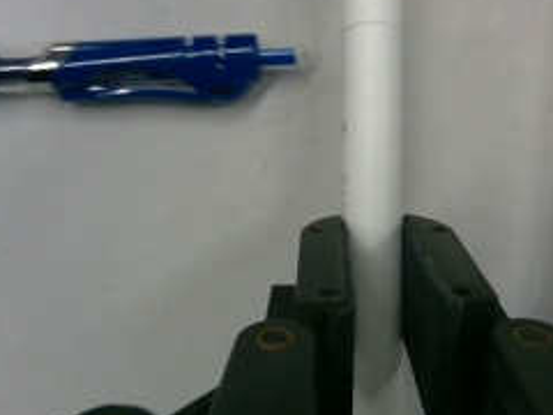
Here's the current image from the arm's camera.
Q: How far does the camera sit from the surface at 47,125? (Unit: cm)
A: 14.0
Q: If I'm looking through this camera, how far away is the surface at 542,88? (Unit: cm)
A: 12.8
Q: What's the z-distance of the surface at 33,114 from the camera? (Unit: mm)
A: 141
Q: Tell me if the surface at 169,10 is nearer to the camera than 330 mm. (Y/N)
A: Y.
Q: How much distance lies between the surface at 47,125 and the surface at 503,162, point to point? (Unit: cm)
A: 12.1
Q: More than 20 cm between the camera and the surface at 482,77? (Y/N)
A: N.
